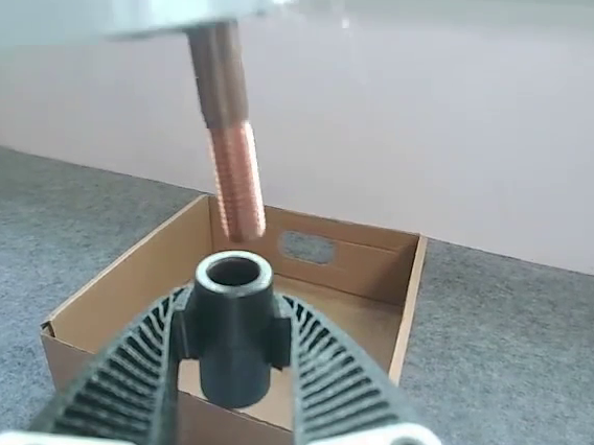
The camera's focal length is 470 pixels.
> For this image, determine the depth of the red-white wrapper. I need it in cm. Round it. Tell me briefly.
I can't find the red-white wrapper in this picture.
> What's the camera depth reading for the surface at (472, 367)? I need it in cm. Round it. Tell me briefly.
Approximately 34 cm.
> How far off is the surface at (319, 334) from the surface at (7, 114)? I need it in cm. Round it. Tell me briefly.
73 cm or so.
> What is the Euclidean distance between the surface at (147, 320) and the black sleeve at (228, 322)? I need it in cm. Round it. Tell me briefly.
About 2 cm, straight-line.
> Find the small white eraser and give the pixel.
I don't see any small white eraser in this image.
